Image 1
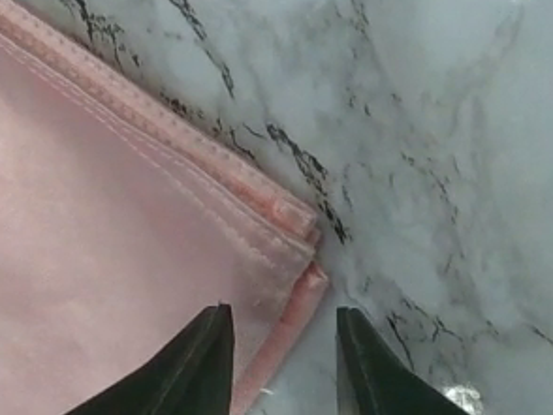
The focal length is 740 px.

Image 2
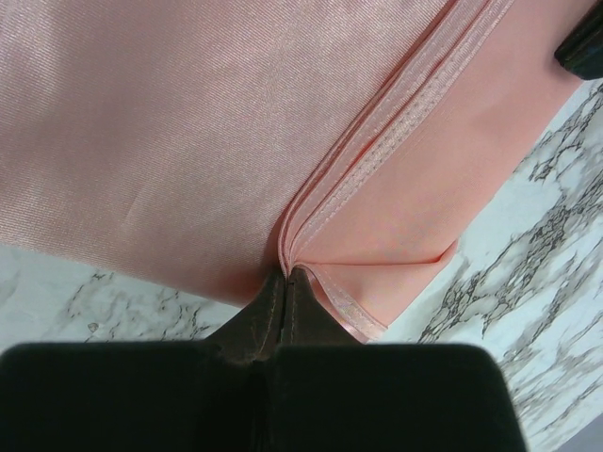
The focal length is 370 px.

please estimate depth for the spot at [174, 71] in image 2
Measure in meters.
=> About 0.102 m.
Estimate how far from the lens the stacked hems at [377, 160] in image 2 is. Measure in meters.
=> About 0.136 m.
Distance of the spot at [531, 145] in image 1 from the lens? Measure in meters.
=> 0.148 m or so.
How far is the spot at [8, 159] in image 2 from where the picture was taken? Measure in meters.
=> I'd estimate 0.100 m.
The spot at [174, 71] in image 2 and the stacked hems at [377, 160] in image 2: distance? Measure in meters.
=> Straight line: 0.074 m.
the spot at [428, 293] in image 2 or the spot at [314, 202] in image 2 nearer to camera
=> The spot at [314, 202] in image 2, it seems.
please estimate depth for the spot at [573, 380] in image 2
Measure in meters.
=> Approximately 0.314 m.
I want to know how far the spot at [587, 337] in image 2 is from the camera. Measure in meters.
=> About 0.279 m.
